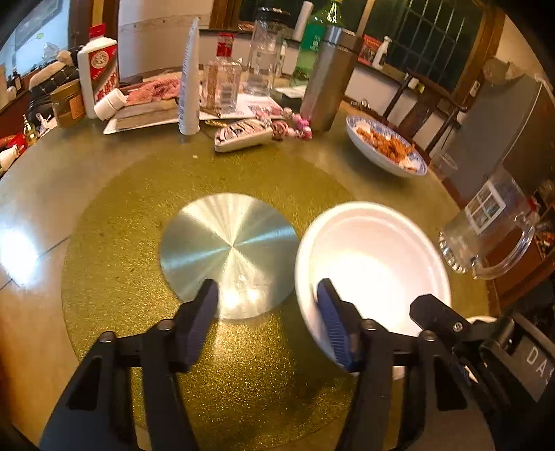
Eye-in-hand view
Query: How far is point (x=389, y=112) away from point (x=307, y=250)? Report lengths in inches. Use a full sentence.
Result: Taking depth into account, point (x=389, y=112) and point (x=307, y=250) are 53.2 in apart.
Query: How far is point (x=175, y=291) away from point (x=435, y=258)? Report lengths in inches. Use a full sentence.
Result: Taking depth into account, point (x=175, y=291) and point (x=435, y=258) are 8.6 in apart.
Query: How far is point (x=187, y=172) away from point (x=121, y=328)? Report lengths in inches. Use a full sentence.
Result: Taking depth into account, point (x=187, y=172) and point (x=121, y=328) are 6.7 in apart.
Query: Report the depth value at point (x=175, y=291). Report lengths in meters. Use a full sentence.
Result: From the lens, point (x=175, y=291) is about 0.144 m away.
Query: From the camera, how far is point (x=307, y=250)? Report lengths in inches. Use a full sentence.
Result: Point (x=307, y=250) has a depth from the camera of 5.1 in.
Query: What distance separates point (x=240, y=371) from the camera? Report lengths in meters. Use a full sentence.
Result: The camera sees point (x=240, y=371) at a depth of 0.123 m.
